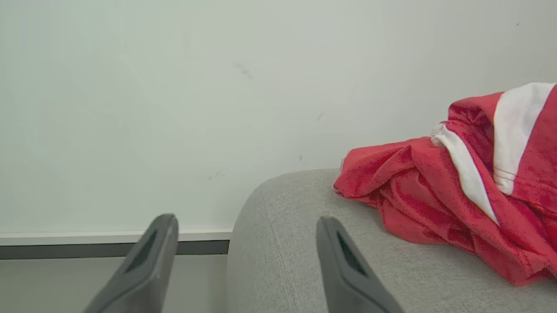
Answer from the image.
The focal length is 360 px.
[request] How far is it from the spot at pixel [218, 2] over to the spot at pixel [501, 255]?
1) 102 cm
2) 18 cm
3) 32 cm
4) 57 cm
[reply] 4
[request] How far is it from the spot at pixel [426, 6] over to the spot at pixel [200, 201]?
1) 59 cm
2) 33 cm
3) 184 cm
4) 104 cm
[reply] 1
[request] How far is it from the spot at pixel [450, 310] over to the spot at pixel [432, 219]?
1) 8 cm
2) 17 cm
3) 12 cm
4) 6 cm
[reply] 1
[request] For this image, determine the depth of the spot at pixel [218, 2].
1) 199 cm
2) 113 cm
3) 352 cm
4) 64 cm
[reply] 4
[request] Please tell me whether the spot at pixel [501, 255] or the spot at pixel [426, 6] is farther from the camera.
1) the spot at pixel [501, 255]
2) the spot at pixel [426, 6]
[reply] 2
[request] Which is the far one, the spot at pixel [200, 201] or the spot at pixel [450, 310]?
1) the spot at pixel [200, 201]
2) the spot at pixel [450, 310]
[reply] 1
